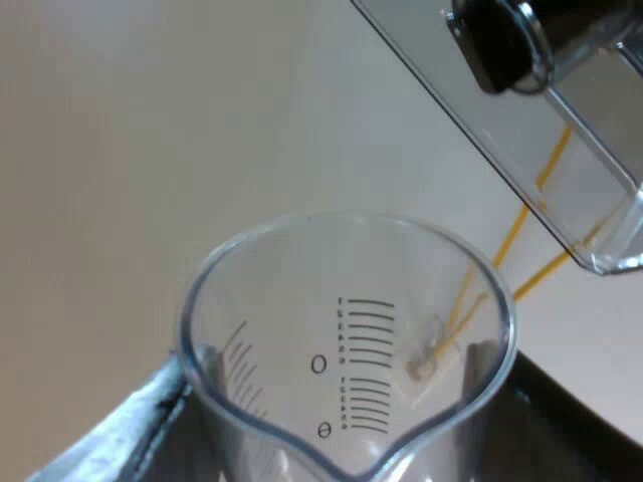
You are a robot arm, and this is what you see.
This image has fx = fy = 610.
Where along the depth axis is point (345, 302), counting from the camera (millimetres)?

Approximately 129 mm.

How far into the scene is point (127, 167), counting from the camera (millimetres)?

It's roughly 765 mm from the lens.

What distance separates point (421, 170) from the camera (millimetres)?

Somewhere near 849 mm.

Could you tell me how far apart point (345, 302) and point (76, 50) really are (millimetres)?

Roughly 732 mm.

